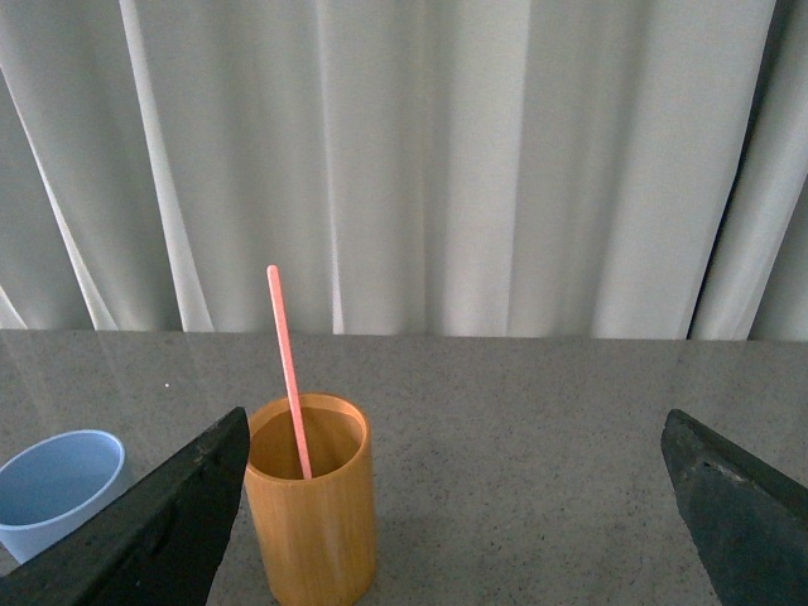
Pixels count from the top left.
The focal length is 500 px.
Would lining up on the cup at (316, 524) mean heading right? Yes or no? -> no
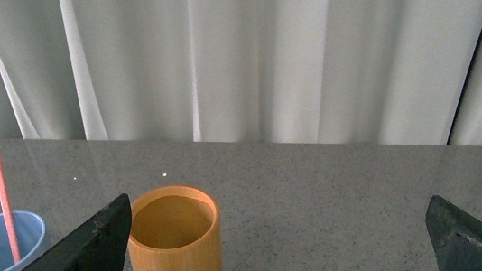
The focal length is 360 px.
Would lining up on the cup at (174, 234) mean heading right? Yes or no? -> no
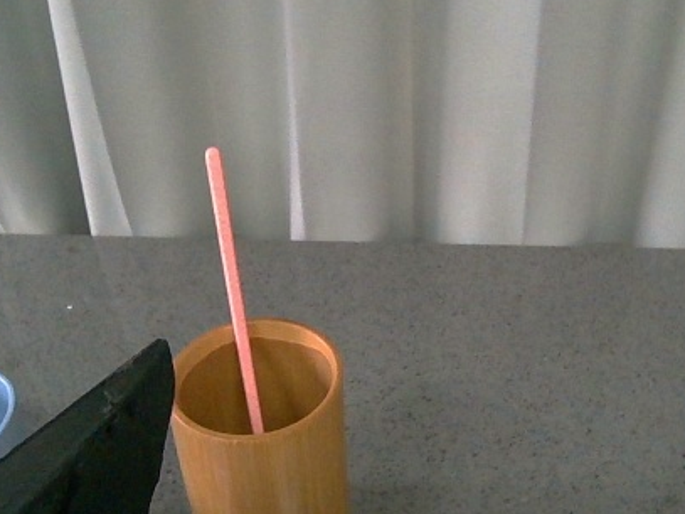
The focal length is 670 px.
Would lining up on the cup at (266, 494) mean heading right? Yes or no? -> no
